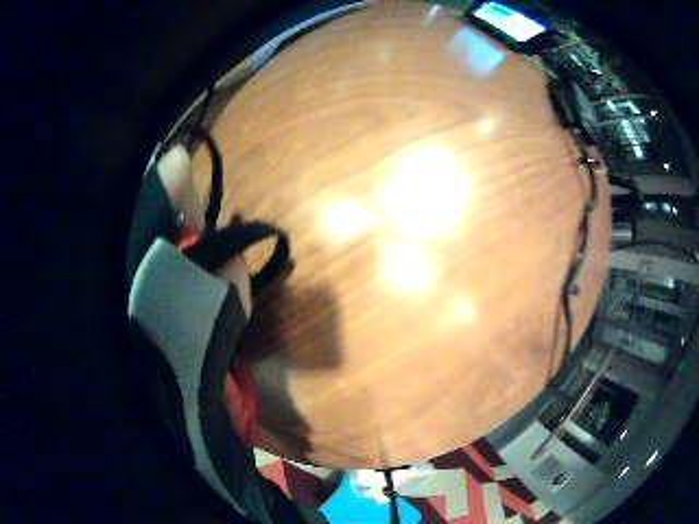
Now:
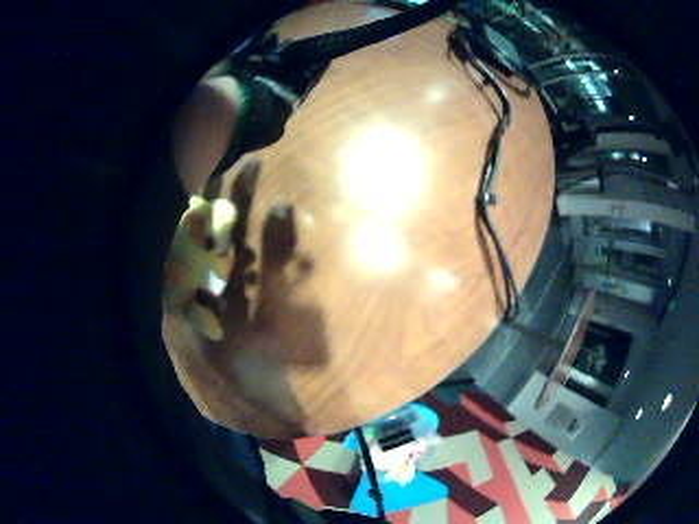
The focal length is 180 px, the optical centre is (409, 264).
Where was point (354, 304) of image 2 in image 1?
[462, 379]
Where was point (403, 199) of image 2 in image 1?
[520, 291]
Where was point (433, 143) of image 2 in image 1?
[547, 234]
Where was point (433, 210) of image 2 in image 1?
[536, 301]
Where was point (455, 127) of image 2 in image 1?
[560, 216]
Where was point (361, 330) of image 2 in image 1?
[457, 398]
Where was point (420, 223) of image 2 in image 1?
[526, 313]
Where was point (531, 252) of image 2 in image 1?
[579, 326]
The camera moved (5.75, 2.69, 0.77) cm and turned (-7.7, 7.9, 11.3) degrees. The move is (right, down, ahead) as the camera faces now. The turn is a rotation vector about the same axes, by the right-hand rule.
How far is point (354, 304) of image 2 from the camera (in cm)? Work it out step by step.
In image 1: (462, 379)
Lens distortion: too large to triangulate
Depth by eye ≈ 9.0 cm
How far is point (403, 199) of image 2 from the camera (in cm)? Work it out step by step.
In image 1: (520, 291)
Lens distortion: too large to triangulate
Depth by eye ≈ 9.4 cm
